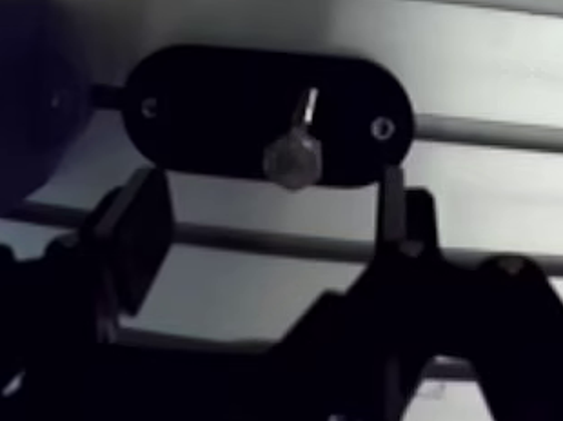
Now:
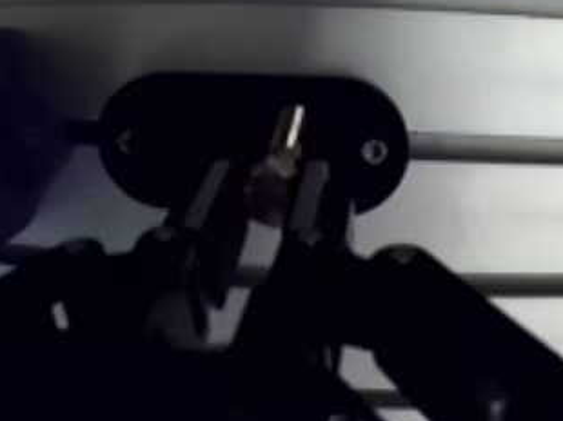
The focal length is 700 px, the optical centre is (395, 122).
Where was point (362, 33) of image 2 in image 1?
[375, 19]
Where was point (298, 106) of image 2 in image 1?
[314, 85]
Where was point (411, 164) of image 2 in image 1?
[415, 143]
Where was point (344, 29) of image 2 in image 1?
[359, 15]
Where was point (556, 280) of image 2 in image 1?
[542, 261]
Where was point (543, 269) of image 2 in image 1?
[531, 250]
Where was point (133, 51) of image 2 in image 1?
[160, 24]
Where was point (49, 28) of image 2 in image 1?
out of view
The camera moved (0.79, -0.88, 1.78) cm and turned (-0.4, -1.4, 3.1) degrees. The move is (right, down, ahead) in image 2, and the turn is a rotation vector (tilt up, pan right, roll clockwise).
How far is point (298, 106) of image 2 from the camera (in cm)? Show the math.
Same point in image 1: (314, 85)
Lens distortion: small
Without the rotation = (314, 85) rotated by (0.4, 1.4, -3.1) degrees = (329, 84)
Parallax in x = 329 − 298 = 31 px
Pixels from centre = 329 − 395 = -66 px
Depth = (focal length × move right − pixels from centre × move ahead) ÷ parallax = (700 × 0.79 − (-66) × 1.78) ÷ 31 = (553 − (-117.48)) ÷ 31 = 670.48 ÷ 31 = 21.6 cm
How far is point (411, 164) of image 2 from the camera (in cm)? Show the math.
Same point in image 1: (415, 143)
Lens distortion: small
Without the rotation = (415, 143) rotated by (0.4, 1.4, -3.1) degrees = (433, 137)
Parallax in y = 137 − 164 = -27 px
Pixels from centre = 137 − 122 = 15 px
Depth = (focal length × move down − pixels from centre × move ahead) ÷ parallax = (700 × (-0.88) − 15 × 1.78) ÷ (-27) = (-616 − 26.7) ÷ (-27) = -642.7 ÷ (-27) = 23.8 cm
